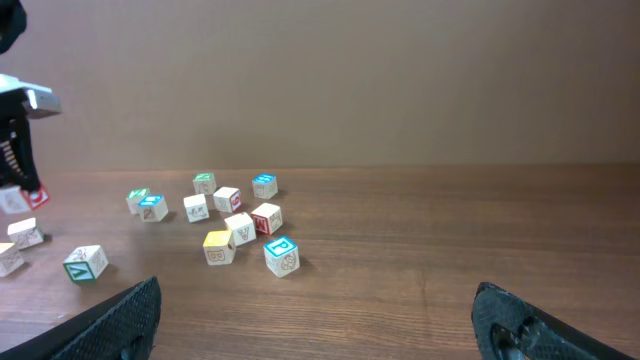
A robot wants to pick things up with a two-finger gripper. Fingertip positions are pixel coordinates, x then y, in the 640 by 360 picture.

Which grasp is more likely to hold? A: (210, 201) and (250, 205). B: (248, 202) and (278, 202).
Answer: A

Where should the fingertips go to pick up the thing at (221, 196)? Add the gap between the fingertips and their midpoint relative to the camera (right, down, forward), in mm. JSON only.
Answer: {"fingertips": [[217, 215], [243, 195]], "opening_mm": 65, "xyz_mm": [-136, 41, 513]}

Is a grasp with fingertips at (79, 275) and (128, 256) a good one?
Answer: No

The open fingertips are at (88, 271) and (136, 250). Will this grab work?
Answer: No

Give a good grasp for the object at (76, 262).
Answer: [[62, 280], [113, 259]]

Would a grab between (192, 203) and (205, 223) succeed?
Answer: Yes

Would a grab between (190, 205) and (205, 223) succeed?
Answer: Yes

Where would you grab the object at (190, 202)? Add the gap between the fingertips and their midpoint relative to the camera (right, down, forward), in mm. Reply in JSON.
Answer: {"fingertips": [[181, 212], [212, 217]], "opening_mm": 60, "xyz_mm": [-183, 54, 494]}

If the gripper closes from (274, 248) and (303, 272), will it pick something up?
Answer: Yes

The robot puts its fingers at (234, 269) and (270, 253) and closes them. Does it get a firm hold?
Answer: No

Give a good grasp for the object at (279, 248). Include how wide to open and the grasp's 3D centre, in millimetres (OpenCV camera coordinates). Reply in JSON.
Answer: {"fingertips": [[261, 272], [301, 253]], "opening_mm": 53, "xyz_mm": [-41, 98, 381]}

